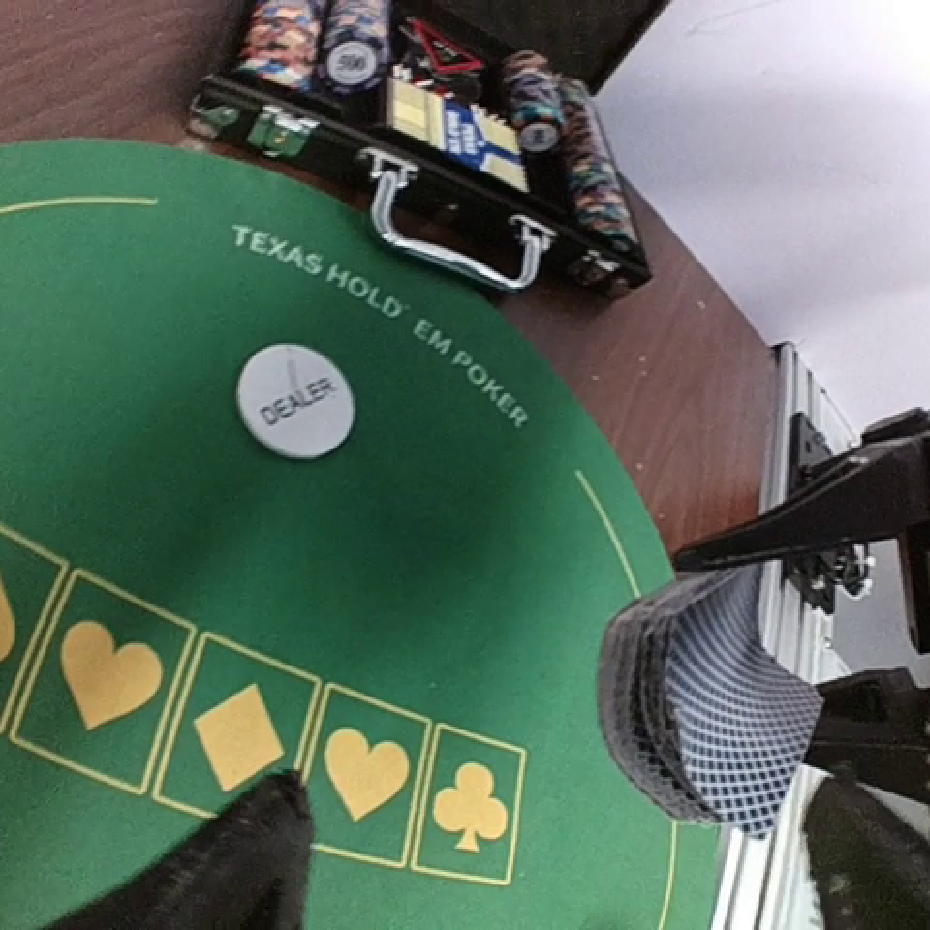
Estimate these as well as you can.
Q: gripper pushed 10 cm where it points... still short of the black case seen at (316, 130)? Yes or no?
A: yes
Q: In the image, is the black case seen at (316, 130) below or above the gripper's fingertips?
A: The black case seen at (316, 130) appears above the gripper's fingertips in the image.
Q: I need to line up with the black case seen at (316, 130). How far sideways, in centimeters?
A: Close to 11.4 cm to the left.
